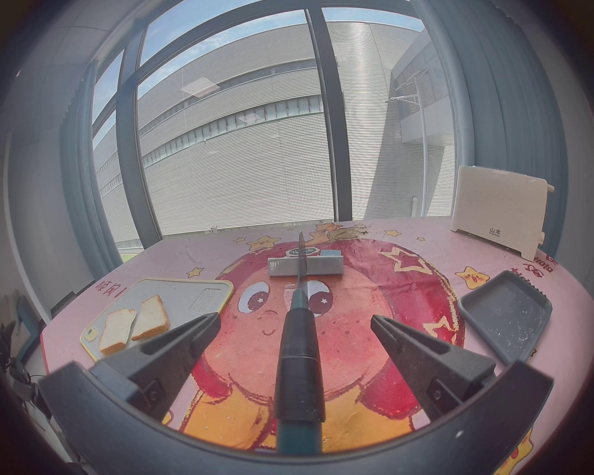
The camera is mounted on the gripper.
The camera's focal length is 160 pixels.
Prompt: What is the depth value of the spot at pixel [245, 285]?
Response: ~0.239 m

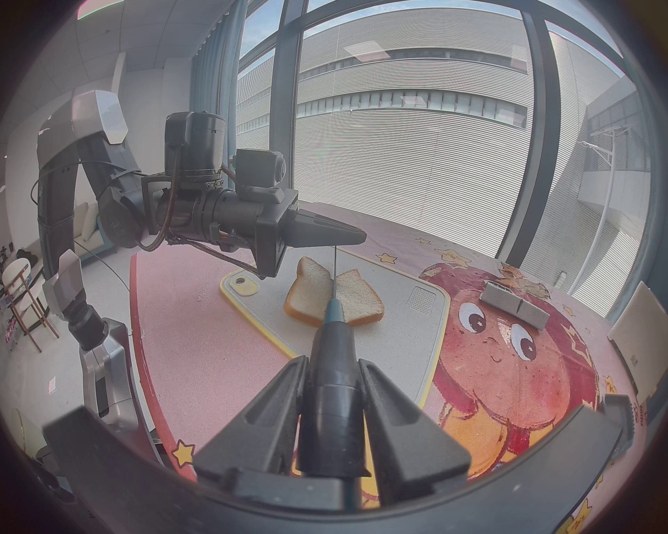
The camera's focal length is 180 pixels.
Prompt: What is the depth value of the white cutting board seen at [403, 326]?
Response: ~0.178 m

